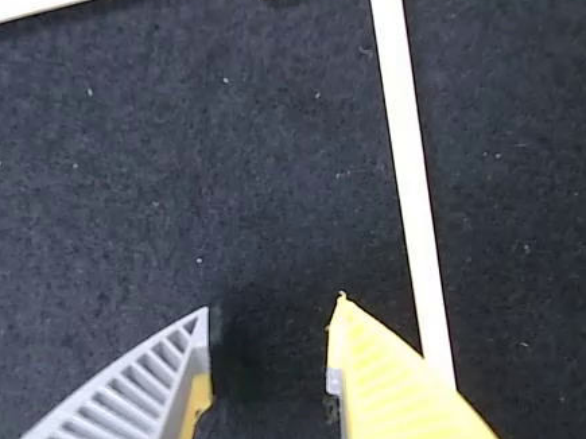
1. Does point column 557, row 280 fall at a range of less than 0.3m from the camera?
Yes.
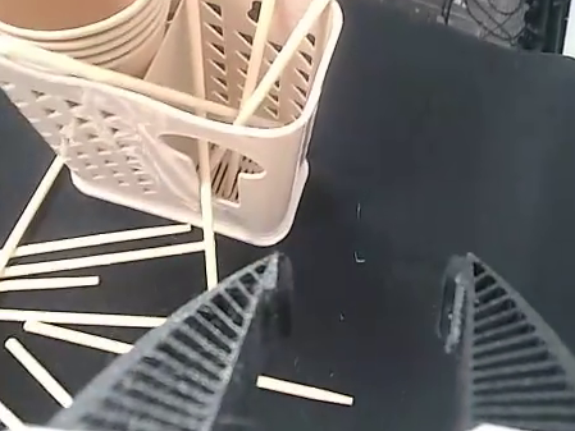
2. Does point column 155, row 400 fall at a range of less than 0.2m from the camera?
Yes.
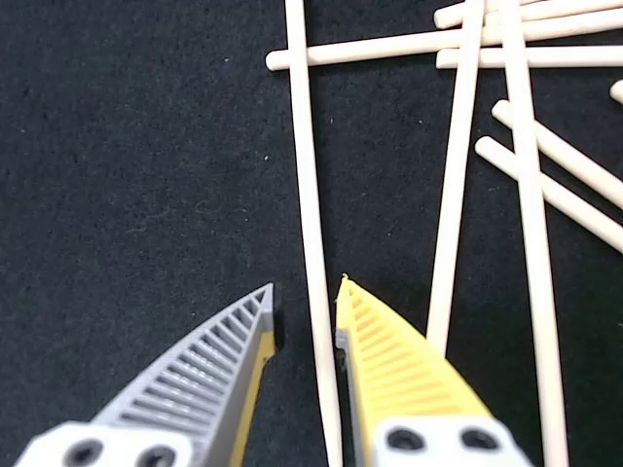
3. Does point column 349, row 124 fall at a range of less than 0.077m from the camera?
No.
